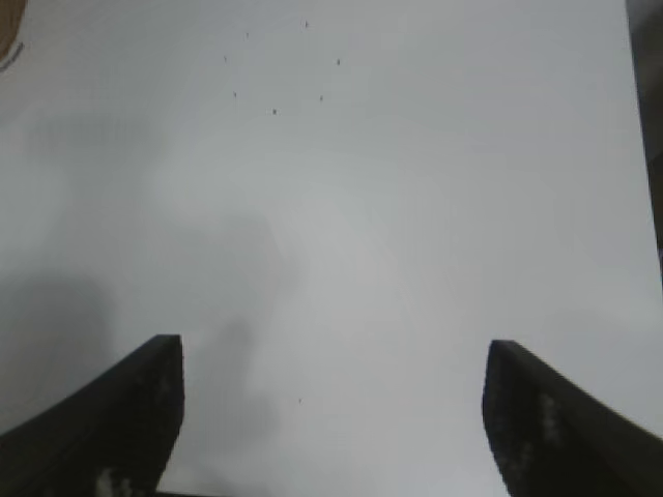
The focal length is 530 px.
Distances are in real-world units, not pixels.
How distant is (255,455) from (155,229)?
0.504 feet

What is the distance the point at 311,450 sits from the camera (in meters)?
0.297

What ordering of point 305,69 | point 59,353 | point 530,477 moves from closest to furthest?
point 530,477 → point 59,353 → point 305,69

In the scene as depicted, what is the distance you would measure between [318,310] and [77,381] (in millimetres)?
145

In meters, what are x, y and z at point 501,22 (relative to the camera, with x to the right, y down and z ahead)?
(0.131, -0.169, 0.421)

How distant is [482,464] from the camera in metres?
0.297

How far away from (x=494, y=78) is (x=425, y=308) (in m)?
0.189

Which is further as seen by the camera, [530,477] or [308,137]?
[308,137]

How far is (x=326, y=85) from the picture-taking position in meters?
0.394

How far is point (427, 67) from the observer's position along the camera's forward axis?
40.2cm

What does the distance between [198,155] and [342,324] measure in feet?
0.505

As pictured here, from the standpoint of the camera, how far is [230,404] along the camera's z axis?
1.001 feet

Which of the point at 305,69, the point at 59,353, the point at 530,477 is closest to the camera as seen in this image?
the point at 530,477

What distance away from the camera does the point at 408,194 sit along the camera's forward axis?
363 mm

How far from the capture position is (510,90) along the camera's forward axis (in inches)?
15.67

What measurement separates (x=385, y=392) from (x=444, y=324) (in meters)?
0.056

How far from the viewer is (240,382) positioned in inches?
12.21

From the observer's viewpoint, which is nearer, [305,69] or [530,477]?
[530,477]

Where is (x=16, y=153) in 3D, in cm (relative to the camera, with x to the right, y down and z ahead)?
(-21.5, -5.6, 36.3)

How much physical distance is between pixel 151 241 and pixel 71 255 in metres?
0.049

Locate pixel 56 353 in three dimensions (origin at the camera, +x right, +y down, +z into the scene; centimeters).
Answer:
(-16.3, 6.8, 31.4)

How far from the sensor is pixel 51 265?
1.097 feet
